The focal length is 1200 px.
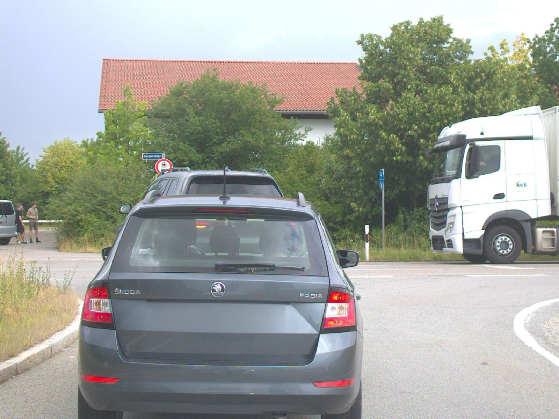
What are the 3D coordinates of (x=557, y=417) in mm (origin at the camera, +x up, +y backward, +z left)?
(-1441, -8389, -1938)

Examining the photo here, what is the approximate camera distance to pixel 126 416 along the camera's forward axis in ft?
20.4

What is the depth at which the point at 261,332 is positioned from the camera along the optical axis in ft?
20.3

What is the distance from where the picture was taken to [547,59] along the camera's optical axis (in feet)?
169

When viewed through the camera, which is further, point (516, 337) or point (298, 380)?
point (516, 337)

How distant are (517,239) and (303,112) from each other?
94.5 ft

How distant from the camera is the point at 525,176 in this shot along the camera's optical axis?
98.6 feet

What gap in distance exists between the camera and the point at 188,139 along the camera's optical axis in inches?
1906

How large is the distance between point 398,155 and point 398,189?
121cm

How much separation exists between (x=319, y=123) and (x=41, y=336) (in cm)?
4867

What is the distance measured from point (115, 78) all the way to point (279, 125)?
17.9 m

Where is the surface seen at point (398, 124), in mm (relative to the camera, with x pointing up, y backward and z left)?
(2909, -41347, -4104)

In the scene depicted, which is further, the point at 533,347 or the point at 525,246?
the point at 525,246

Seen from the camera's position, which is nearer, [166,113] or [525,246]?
[525,246]

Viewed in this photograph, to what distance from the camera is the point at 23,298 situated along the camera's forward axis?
13.3 metres

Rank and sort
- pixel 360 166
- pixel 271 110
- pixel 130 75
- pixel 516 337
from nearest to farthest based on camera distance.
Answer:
1. pixel 516 337
2. pixel 360 166
3. pixel 271 110
4. pixel 130 75

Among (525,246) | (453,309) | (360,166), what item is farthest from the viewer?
(360,166)

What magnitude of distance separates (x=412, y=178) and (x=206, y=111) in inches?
426

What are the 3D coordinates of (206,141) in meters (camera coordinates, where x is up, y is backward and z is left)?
(2.73, -48.47, 2.97)

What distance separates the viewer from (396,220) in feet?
150

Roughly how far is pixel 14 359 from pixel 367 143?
32.2m

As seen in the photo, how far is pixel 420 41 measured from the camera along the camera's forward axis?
140 feet

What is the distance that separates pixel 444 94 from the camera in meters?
40.7
